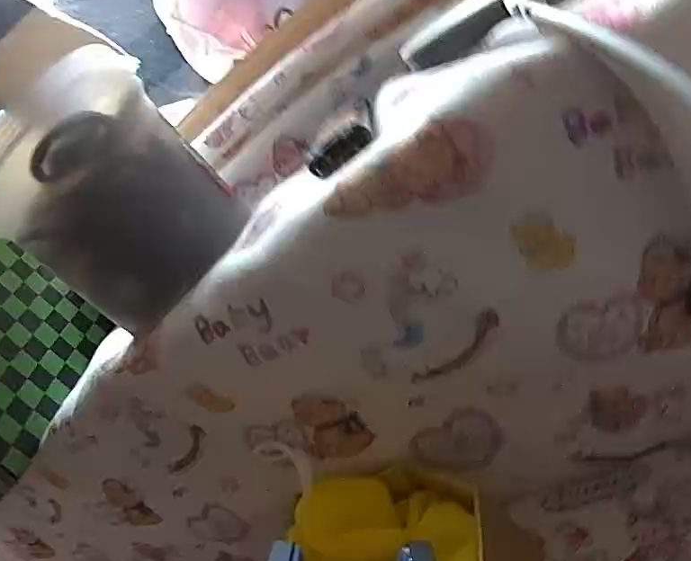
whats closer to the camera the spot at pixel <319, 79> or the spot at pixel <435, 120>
the spot at pixel <435, 120>
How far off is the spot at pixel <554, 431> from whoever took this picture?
approximately 18.4 centimeters
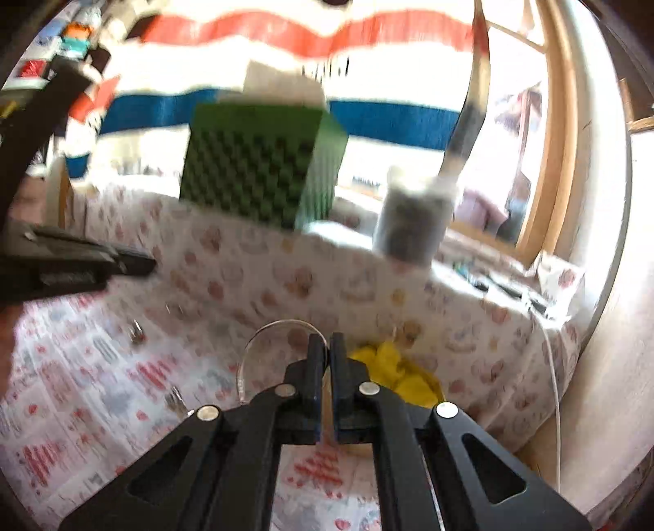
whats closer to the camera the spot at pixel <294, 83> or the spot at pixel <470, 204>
the spot at pixel <294, 83>
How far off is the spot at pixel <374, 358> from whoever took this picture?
approximately 25.4 centimeters
